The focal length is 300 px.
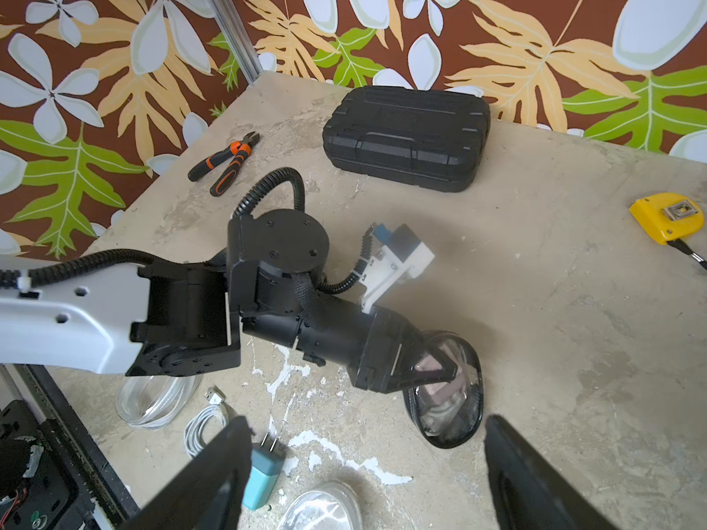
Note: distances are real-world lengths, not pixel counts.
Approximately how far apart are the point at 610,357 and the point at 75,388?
704 millimetres

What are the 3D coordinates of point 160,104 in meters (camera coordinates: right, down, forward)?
(-0.414, -0.323, 0.657)

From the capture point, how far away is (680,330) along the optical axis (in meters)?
0.300

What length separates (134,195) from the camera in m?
0.678

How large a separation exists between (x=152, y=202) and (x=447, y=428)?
0.652 meters

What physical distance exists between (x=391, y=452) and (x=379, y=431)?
0.023 meters

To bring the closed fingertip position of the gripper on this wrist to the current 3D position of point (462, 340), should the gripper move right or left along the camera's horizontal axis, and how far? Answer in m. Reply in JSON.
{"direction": "right", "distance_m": 0.110}

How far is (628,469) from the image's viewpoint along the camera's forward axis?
10.37 inches

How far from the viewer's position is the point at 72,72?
1.747 ft

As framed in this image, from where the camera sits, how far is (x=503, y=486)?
0.082m

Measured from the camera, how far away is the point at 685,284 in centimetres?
31.8

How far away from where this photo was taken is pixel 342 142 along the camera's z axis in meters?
0.466

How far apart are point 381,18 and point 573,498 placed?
24.55 inches

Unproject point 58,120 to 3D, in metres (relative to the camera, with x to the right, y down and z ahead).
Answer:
(-0.514, -0.235, 0.539)

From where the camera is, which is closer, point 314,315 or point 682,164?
point 314,315

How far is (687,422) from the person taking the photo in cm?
26.7

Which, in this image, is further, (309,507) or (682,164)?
(682,164)

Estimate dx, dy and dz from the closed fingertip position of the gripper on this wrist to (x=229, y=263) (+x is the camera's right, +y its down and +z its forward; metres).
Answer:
(-0.087, -0.051, 0.108)

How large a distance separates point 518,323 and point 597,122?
0.329 m

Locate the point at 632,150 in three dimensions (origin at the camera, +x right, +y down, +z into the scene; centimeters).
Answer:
(40.2, -15.4, 40.9)

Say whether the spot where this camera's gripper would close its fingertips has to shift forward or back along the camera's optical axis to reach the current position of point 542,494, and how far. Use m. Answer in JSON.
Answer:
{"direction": "back", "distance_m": 0.031}

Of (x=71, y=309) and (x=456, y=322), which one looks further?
(x=456, y=322)

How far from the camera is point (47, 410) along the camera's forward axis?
451mm

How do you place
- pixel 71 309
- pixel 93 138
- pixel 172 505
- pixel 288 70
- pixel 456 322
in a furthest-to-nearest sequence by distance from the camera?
1. pixel 288 70
2. pixel 93 138
3. pixel 456 322
4. pixel 71 309
5. pixel 172 505

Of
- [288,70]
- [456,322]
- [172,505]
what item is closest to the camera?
[172,505]

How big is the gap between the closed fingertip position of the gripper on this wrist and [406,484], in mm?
264

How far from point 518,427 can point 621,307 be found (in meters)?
0.175
